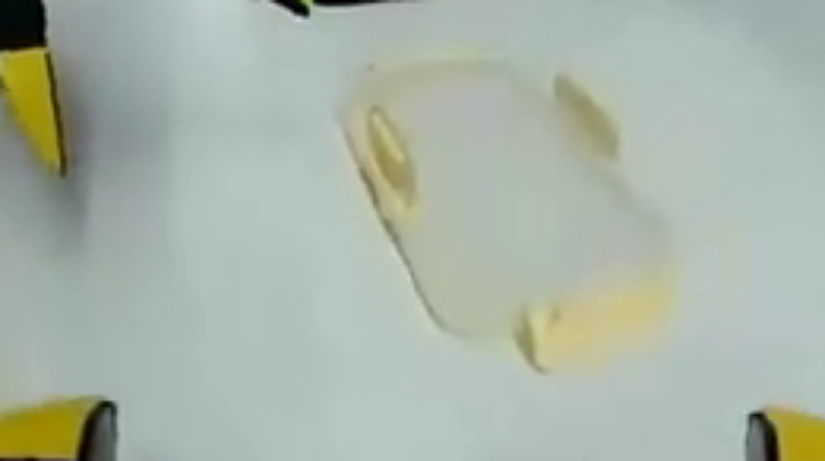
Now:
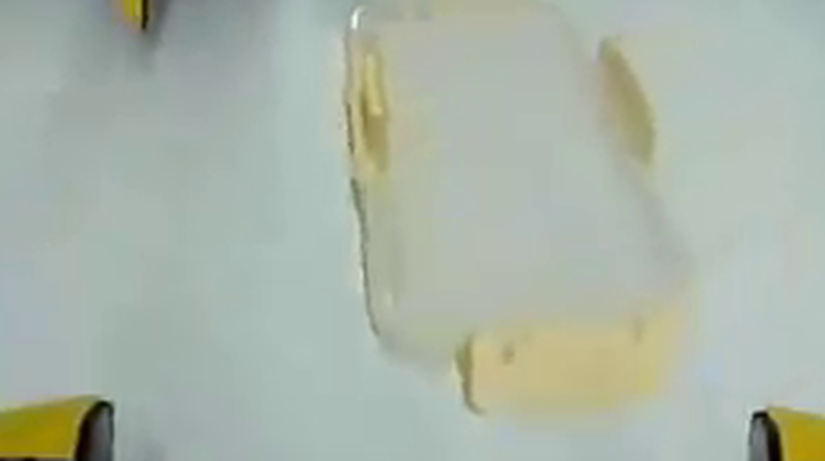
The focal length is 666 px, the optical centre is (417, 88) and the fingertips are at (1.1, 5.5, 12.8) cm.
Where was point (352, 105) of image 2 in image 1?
[366, 161]
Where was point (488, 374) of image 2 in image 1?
[544, 337]
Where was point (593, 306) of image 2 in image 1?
[606, 276]
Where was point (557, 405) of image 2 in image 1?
[601, 352]
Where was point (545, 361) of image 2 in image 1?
[583, 319]
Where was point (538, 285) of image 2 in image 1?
[558, 267]
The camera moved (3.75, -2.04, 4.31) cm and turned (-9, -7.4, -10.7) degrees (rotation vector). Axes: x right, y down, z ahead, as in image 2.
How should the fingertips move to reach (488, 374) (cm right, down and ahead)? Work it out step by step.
Same point in image 1: (544, 337)
Lens distortion: large, but it mostly cancels out here
With the camera's turn undone = (544, 337) rotated by (9, 7.4, 10.7) degrees = (588, 256)
Shift in y = 256 - 374 = -118 px
Pixels from centre = 256 - 88 = 168 px
Depth = (focal length * move down - pixels from centre * move ahead) / shift = (666 * (-2.04) - 168 * 4.31) / (-118) = (-1358.64 - 724.08) / (-118) = -2082.72 / (-118) = 17.7 cm
Right of the camera ~ 2.0 cm
Down from the camera ~ 8.1 cm
Offset = (right, down, depth) - fingertips = (2.0, 8.1, 17.7) - (1.1, 5.5, 12.8) = (0.9, 2.6, 4.9) cm
Would the fingertips close on that exact spot? no
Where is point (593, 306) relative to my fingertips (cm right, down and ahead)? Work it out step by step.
Same point in image 1: (606, 276)
Lens distortion: large, but it mostly cancels out here
With the camera's turn undone = (606, 276) rotated by (9, 7.4, 10.7) degrees = (664, 213)
Shift in y = 213 - 306 = -93 px
Pixels from centre = 213 - 88 = 125 px
Depth = (focal length * move down - pixels from centre * move ahead) / shift = (666 * (-2.04) - 125 * 4.31) / (-93) = (-1358.64 - 538.75) / (-93) = -1897.39 / (-93) = 20.4 cm
Right of the camera ~ 5.8 cm
Down from the camera ~ 7.1 cm
Offset = (right, down, depth) - fingertips = (5.8, 7.1, 20.4) - (1.1, 5.5, 12.8) = (4.7, 1.6, 7.6) cm
Would the fingertips close on that exact spot? no
